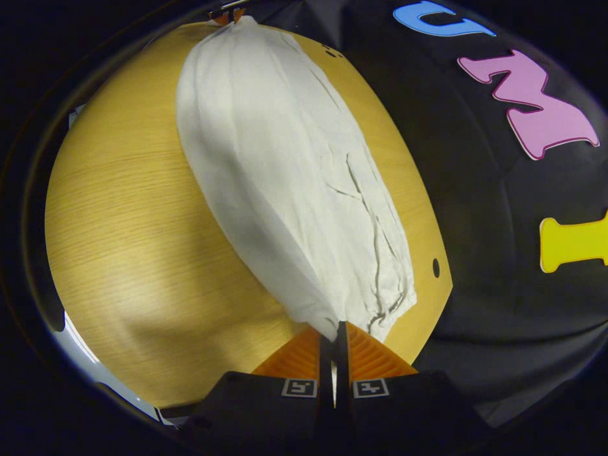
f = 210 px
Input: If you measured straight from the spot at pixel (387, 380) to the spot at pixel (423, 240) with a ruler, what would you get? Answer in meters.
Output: 0.414 m.
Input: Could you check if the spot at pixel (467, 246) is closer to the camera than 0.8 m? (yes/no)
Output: Yes.
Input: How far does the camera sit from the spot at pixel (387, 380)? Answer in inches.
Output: 2.2 in.
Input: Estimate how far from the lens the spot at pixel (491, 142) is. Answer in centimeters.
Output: 30.1 cm.
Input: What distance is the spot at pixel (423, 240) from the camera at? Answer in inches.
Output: 15.7 in.
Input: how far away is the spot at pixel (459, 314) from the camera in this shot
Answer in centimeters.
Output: 47.3 cm.
